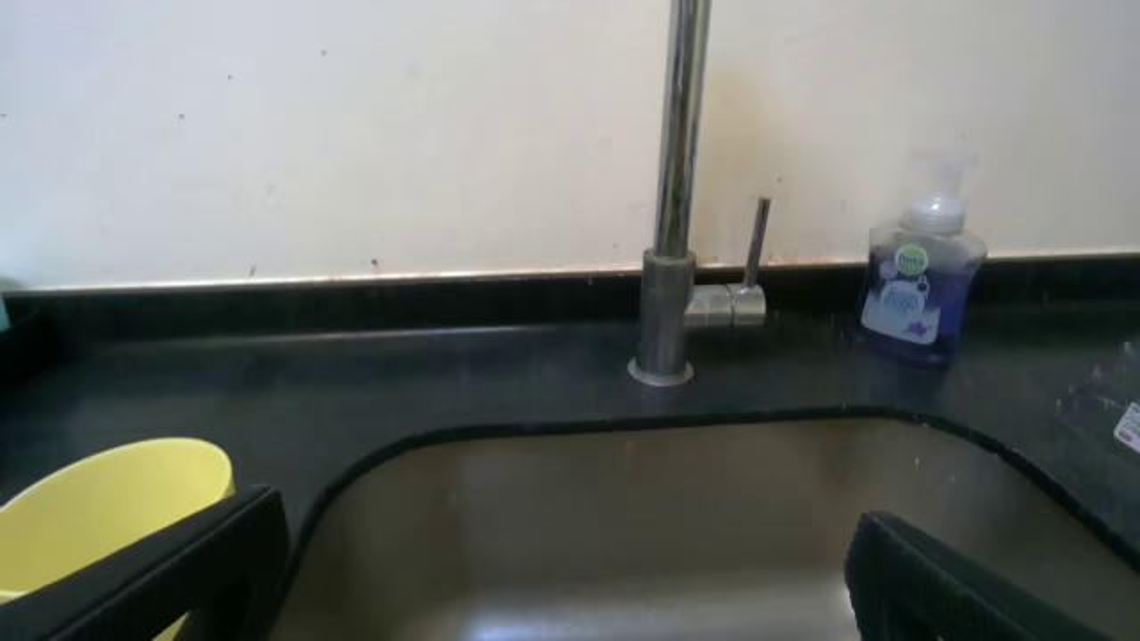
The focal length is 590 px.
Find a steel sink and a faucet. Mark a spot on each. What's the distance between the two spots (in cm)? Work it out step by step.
Steel sink: at (677, 517), depth ≈ 39.8 cm
Faucet: at (677, 178), depth ≈ 37.2 cm
Gap in the image plane ≈ 22.5 cm
Depth gap = 39.8 - 37.2 = 2.6 cm
Total distance = √(gap in the image plane² + depth gap²) = √(22.5² + 2.6²) = 22.6 cm
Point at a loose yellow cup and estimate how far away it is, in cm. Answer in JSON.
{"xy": [107, 517], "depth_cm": 22.7}
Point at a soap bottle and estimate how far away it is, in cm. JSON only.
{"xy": [923, 283], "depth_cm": 44.7}
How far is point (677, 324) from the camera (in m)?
0.41
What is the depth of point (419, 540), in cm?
37.2
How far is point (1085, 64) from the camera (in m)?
0.47
